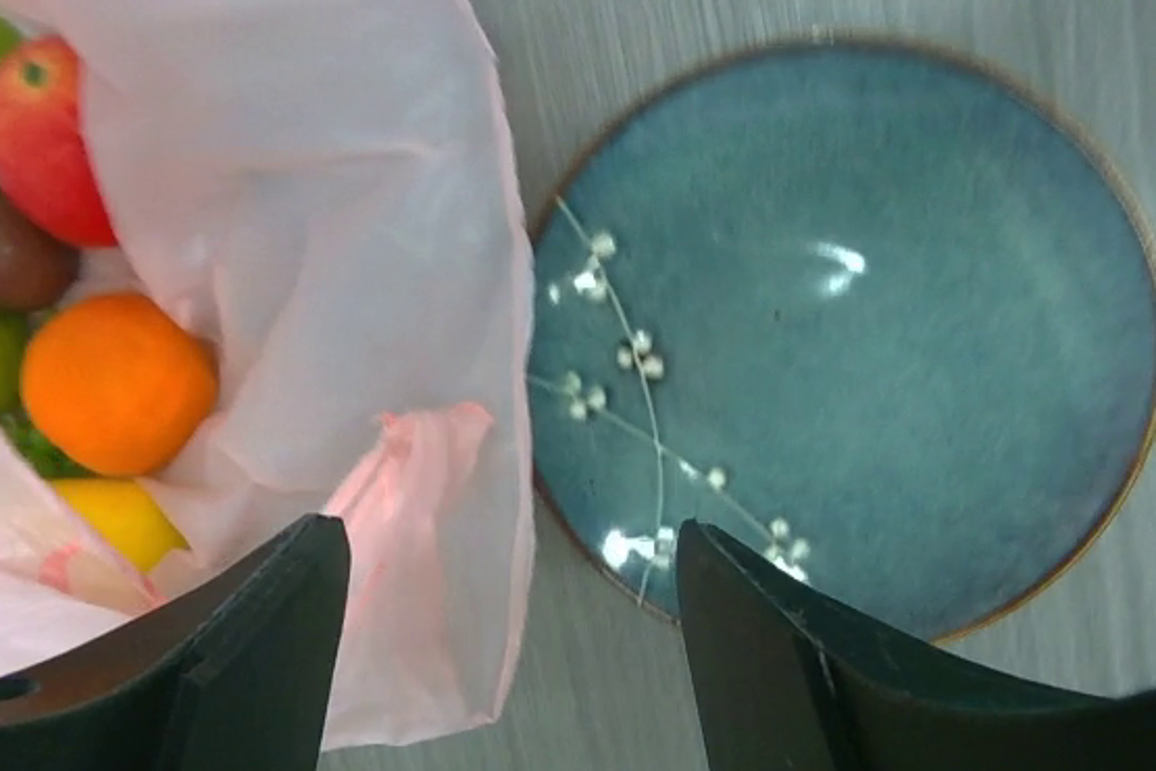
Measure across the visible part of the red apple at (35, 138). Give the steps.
Actual size ≈ 7.0 cm
Edge pixels: (17, 48), (56, 237)
Apparent size = sqrt((56 - 17)^2 + (237 - 48)^2) = 193 px
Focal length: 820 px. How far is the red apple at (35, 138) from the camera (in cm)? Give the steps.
Depth = focal length * actual size / apparent size = 820 * 7.0 / 193 = 29.7 cm
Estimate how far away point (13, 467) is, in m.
0.27
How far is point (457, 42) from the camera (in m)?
0.22
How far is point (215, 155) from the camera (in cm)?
26.1
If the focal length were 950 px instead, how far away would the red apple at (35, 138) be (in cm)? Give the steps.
Depth = focal length * actual size / apparent size = 950 * 7.0 / 193 = 34.5 cm
